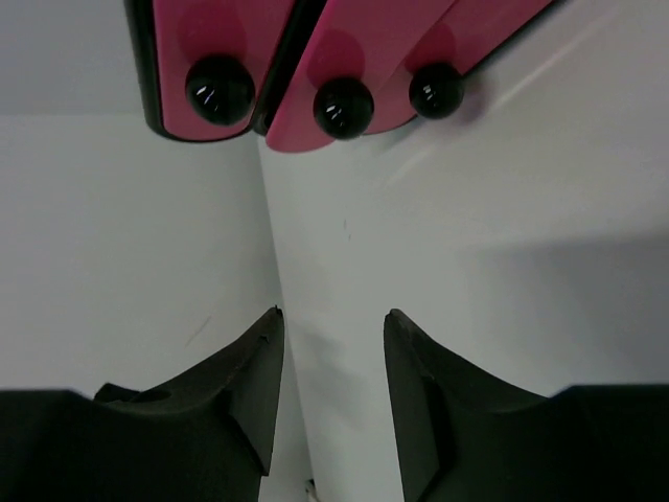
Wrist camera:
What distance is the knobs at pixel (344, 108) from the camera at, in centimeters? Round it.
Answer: Estimated at 20 centimeters.
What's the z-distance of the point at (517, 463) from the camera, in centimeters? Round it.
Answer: 5 centimeters.
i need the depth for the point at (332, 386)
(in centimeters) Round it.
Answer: It's about 59 centimeters away.
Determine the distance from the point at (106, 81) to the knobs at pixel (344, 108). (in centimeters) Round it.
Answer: Just about 57 centimeters.
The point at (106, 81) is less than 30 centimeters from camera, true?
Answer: no
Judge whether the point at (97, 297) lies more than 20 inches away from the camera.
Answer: yes
